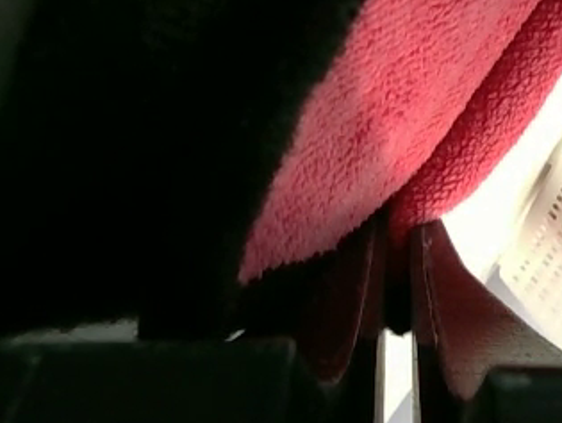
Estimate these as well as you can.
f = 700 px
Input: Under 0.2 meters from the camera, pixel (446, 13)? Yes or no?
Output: Yes.
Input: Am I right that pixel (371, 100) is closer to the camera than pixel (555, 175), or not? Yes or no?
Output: Yes.
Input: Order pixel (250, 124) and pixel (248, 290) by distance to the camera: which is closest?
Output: pixel (250, 124)
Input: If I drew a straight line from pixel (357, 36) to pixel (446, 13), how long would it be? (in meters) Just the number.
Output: 0.023
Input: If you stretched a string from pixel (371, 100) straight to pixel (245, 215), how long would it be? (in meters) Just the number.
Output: 0.027
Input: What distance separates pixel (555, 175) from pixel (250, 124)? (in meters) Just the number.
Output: 0.437
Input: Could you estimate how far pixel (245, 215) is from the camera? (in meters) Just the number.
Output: 0.081
